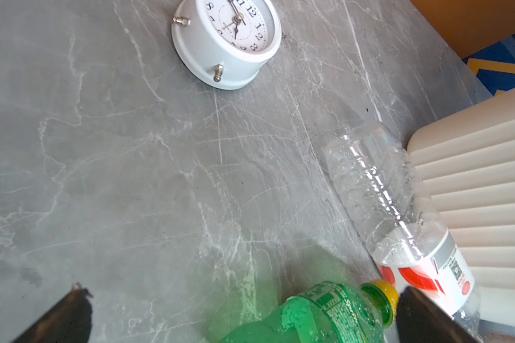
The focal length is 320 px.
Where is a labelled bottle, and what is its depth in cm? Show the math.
Location: (387, 202)
Edges: (371, 255), (441, 218)
Apparent size = sqrt((441 - 371)**2 + (255 - 218)**2) = 79 px
Real size ~ 6.8 cm
Depth = focal length * real size / apparent size = 320 * 6.8 / 79 = 27.5 cm
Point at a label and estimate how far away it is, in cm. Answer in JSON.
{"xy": [330, 297], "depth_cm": 22.3}
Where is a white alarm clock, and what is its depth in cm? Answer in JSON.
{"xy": [226, 30], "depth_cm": 25.4}
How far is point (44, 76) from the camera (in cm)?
21.5
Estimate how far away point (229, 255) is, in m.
0.242
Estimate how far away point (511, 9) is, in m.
0.470
